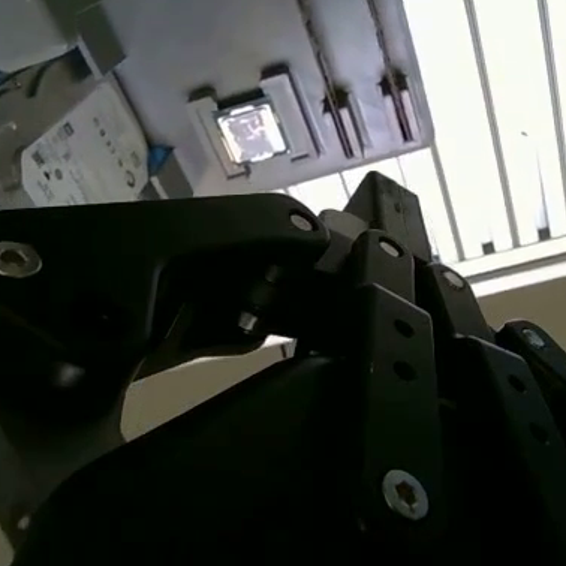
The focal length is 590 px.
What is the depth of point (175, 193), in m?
0.366
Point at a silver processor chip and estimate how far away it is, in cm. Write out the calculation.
Location: (252, 137)
Edges: (243, 107), (261, 161)
Size in the image = sqrt((261 - 243)^2 + (161 - 107)^2) = 57 px
True size ≈ 3.4 cm
Distance = focal length * true size / size in the image = 590 * 3.4 / 57 = 35.2 cm
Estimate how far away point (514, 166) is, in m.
0.388
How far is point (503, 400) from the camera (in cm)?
8.6
